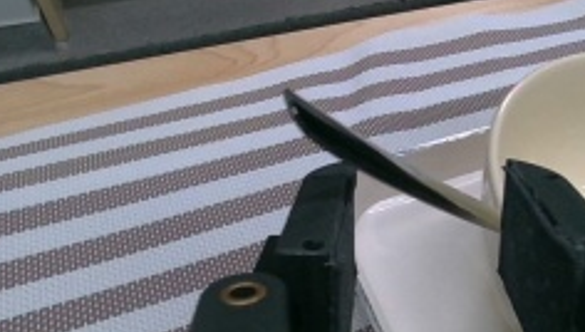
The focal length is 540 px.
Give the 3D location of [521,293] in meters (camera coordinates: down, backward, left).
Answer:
(0.022, -0.086, -0.039)

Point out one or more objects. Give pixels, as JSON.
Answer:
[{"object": "spoon handle", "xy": [382, 164]}]

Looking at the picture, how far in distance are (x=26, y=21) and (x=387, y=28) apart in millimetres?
1128

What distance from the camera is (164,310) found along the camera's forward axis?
18.8 centimetres

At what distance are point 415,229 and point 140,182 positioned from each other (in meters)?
0.111

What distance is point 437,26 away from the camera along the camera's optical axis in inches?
11.54

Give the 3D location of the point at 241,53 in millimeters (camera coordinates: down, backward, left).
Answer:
(-64, -313, 27)

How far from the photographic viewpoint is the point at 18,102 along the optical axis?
28.9 cm

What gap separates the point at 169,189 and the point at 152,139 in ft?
0.104

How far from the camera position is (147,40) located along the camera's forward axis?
1309 millimetres

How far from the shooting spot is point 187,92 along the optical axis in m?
0.275

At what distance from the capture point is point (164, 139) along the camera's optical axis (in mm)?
243

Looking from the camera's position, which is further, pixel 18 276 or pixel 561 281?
pixel 18 276

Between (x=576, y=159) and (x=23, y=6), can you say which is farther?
(x=23, y=6)

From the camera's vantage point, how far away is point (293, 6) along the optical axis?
4.597 feet

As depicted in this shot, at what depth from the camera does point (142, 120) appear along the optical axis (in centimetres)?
25.7

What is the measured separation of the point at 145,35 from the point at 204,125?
1.144 m

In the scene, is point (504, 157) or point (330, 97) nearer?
point (504, 157)
